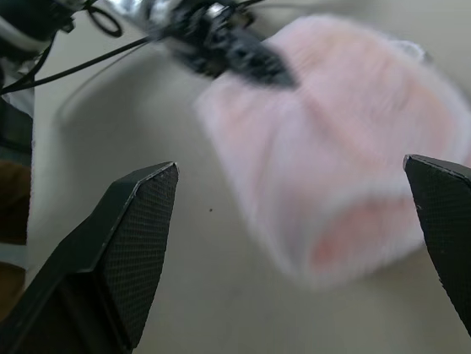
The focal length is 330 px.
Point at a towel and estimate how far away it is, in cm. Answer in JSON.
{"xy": [367, 143], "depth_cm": 16.5}
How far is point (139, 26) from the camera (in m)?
0.274
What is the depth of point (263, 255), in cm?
16.5
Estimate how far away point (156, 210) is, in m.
0.083
